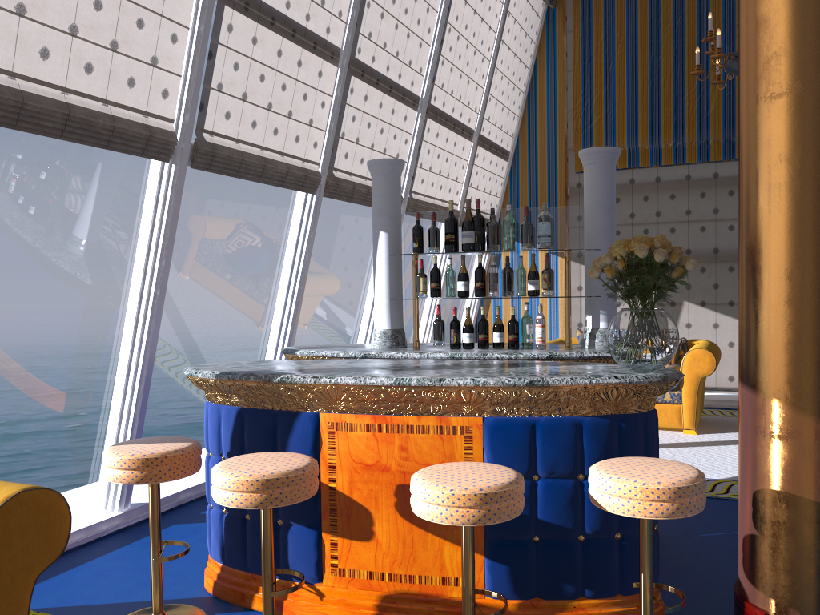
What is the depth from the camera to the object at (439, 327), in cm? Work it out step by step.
Opposite edges: (438, 303), (438, 346)
Physical span across the view ~ 24.7 cm
Span in pixels = 346 - 303 = 43 px
Focal length ~ 710 px
Depth = focal length * physical span / span in pixels = 710 * 24.7 / 43 = 407.8 cm
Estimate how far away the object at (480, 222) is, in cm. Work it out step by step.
Opposite edges: (479, 199), (479, 252)
Physical span across the view ~ 30.5 cm
Span in pixels = 252 - 199 = 53 px
Depth = focal length * physical span / span in pixels = 710 * 30.5 / 53 = 408.6 cm
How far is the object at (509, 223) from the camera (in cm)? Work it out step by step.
Opposite edges: (509, 202), (509, 251)
Physical span across the view ~ 27.1 cm
Span in pixels = 251 - 202 = 49 px
Depth = focal length * physical span / span in pixels = 710 * 27.1 / 49 = 392.7 cm
